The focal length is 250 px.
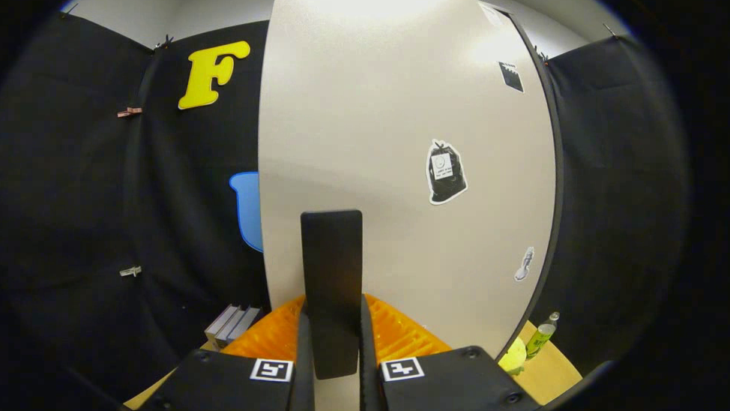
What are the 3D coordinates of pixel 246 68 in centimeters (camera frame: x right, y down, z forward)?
(-36.9, -50.7, 60.7)

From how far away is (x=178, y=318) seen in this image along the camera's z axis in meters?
0.63

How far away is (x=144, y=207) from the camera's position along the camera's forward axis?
578 mm

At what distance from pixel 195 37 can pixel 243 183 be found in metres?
0.75

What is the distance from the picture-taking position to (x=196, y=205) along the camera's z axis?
0.63 m

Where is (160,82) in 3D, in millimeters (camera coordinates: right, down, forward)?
(-742, -519, 551)

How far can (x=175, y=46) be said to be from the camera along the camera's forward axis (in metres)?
0.54

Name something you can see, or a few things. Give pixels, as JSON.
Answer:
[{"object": "pale shoe cabinet door", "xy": [392, 142]}, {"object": "small green bottle", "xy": [542, 337]}, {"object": "dark upright handle", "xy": [332, 277]}, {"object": "wooden counter", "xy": [553, 370]}]

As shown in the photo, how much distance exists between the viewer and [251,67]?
1.996ft

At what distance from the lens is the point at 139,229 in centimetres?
57.2

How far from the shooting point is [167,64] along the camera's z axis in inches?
21.51

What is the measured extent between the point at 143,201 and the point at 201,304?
18.09 inches

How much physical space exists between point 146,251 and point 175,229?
17.8cm

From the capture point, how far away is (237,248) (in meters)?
0.67

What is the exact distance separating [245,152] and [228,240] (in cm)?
31.1
